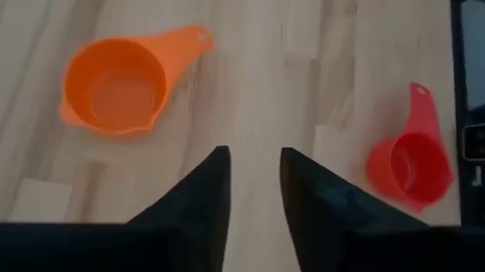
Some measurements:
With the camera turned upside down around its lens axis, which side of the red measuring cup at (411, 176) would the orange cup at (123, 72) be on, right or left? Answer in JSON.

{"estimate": "right"}

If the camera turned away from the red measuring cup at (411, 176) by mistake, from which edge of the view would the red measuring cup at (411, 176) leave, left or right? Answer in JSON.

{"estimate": "right"}

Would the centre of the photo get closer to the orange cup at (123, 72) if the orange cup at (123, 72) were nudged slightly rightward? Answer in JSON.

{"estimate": "yes"}

